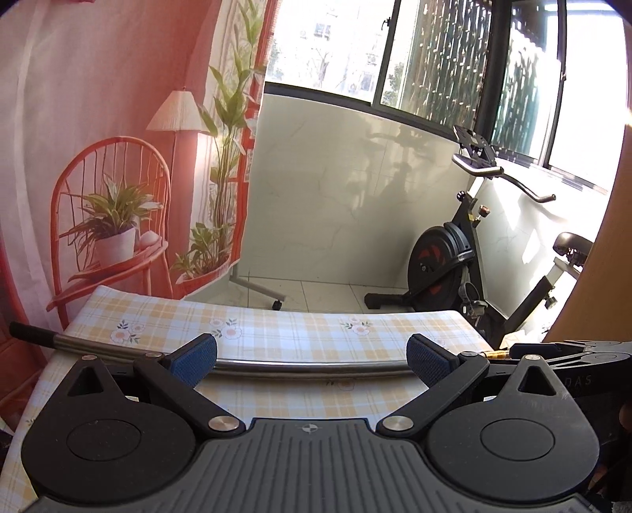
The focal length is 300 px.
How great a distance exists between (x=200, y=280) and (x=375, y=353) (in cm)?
79.8

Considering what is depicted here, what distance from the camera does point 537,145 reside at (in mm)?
1143

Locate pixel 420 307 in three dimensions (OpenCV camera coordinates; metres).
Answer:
(0.582, 0.213, 1.491)

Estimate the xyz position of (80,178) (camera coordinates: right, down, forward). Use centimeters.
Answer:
(-51.1, -19.8, 48.7)

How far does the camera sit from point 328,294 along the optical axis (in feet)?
5.40

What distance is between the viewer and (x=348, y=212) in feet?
5.12

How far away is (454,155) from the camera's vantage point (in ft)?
3.35

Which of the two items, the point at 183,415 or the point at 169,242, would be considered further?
the point at 169,242

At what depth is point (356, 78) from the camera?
1.33 m

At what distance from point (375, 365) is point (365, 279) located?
1.31 m

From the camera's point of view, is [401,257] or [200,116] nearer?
[200,116]

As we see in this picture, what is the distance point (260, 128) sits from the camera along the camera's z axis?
1270 millimetres

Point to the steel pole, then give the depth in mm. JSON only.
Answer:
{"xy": [308, 366], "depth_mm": 459}

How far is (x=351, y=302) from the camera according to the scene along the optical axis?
162.4 centimetres

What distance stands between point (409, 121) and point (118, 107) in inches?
55.43

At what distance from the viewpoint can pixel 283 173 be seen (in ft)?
4.58

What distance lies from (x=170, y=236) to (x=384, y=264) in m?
1.26
